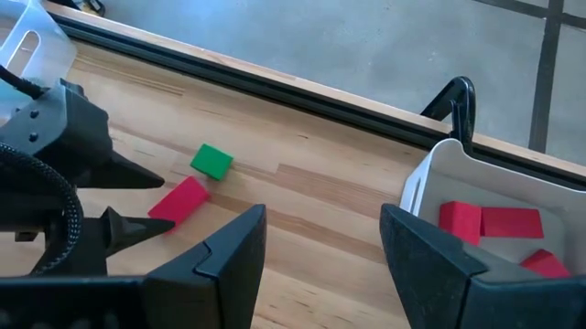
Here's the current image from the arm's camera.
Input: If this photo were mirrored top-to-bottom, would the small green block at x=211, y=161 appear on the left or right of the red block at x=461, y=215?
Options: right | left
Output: left
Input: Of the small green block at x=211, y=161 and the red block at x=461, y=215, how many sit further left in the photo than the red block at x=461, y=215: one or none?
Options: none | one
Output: one
